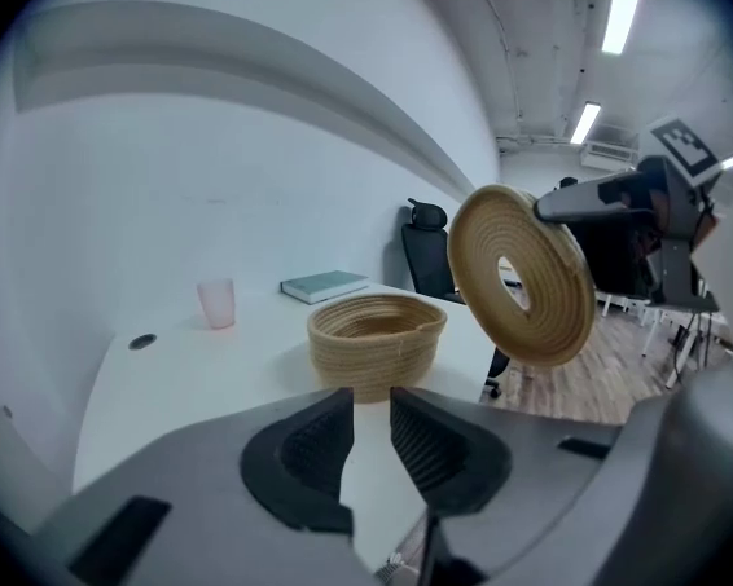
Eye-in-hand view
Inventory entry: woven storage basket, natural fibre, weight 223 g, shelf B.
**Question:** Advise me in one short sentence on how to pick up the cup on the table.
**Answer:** Grip it gently around the sides and keep it upright as you lift.

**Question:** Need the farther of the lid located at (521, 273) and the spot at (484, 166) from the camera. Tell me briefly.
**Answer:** It's the spot at (484, 166).

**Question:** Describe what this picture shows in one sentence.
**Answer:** A gripper reaches toward a woven basket on a white table with a cup and a book, while another gripper at the right holds a round woven piece with a hole in the middle.

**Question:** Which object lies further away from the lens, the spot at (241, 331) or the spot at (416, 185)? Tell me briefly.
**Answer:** the spot at (416, 185)

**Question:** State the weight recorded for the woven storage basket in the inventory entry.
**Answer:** The recorded weight is 223 g.

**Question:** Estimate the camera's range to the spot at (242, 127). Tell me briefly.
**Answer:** Maybe 39.1 cm.

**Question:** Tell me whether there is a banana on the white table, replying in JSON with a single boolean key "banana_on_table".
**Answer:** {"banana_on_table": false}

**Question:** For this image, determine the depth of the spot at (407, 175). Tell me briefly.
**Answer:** 103.1 cm.

